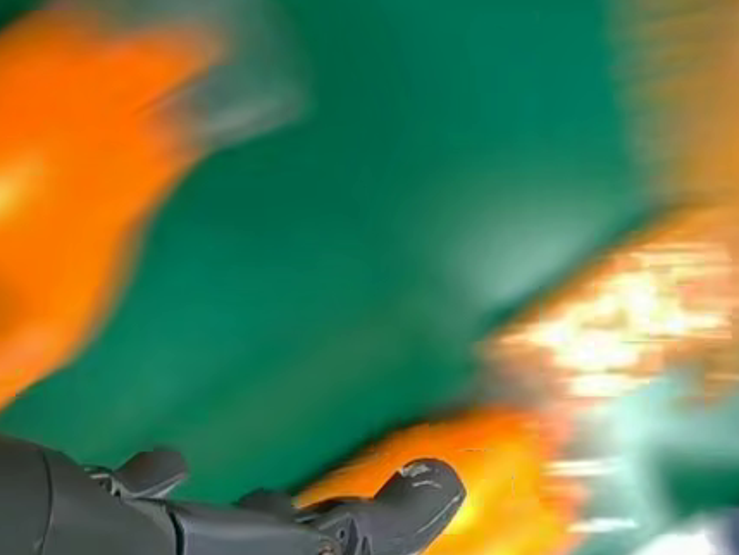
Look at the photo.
Depth reading at pixel (195, 0)? No need to be exact. 20 cm
Please tell me the depth of pixel (605, 476) as seen from the camera. No need to be exact. 52 cm
quick q: pixel (212, 145) under 10 cm from the cam? no
quick check: pixel (727, 547) or pixel (260, 476) closer to cam? pixel (260, 476)
